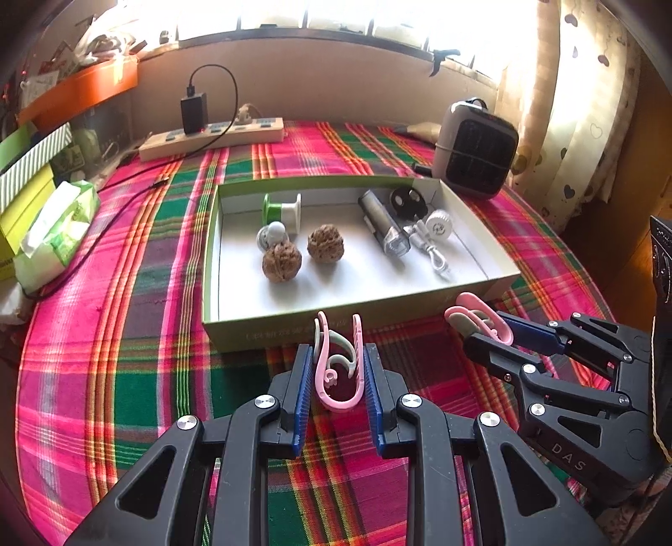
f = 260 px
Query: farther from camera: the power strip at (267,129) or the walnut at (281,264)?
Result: the power strip
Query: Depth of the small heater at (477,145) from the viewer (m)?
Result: 0.27 m
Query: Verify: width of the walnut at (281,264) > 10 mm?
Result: yep
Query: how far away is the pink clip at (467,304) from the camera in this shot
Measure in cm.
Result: 16 cm
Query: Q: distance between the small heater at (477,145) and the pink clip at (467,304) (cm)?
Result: 25 cm
